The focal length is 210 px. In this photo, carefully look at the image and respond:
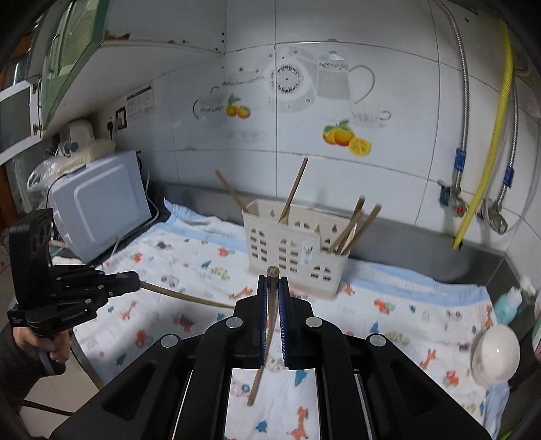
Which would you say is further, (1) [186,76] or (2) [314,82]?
(1) [186,76]

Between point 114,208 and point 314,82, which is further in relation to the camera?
point 114,208

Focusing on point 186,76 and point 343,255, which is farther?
point 186,76

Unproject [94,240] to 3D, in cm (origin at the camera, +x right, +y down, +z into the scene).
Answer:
(-50.3, 3.0, 43.9)

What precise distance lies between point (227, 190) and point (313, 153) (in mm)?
245

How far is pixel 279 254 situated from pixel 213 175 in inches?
12.07

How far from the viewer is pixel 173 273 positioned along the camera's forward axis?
430 mm

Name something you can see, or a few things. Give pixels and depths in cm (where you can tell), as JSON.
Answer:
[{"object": "small bottle", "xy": [507, 306]}, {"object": "white appliance", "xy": [98, 203], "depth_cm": 43.2}, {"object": "white bowl", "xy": [495, 352]}, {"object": "yellow hose", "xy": [496, 135]}, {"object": "cream utensil holder", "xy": [294, 247], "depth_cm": 34.0}]

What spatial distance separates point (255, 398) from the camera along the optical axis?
0.720 feet

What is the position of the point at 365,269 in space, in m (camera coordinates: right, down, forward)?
(0.212, 0.086, 0.424)

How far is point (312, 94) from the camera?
338 mm

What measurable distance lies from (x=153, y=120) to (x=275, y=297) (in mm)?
669

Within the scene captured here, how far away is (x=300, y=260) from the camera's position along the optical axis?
0.348 m

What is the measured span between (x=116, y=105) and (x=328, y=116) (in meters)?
0.798

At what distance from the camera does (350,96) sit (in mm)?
311

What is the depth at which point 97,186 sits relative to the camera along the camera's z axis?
0.415m

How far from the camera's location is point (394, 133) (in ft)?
1.020

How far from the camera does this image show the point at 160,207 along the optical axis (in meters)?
0.671
